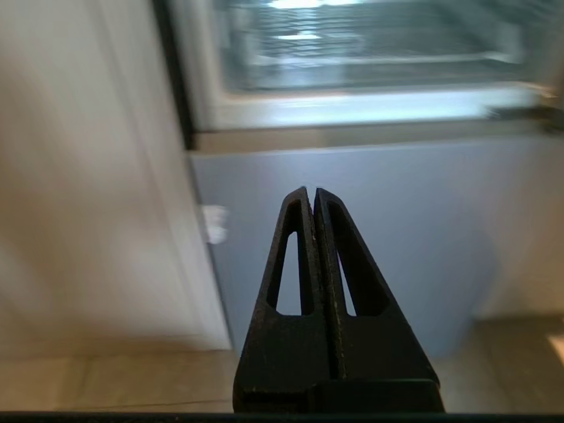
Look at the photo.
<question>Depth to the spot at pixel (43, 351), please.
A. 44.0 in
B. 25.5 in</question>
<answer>A</answer>
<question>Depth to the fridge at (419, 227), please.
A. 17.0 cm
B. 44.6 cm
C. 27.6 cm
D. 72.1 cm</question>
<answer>D</answer>
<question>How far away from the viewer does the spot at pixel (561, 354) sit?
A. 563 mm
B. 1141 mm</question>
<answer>B</answer>
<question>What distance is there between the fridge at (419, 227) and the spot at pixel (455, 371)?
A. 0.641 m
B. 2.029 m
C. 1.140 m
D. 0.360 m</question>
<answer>A</answer>
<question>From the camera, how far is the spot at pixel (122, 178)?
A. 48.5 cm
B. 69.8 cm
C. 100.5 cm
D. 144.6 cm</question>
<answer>B</answer>
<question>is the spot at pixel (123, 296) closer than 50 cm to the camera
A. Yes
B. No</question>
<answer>B</answer>
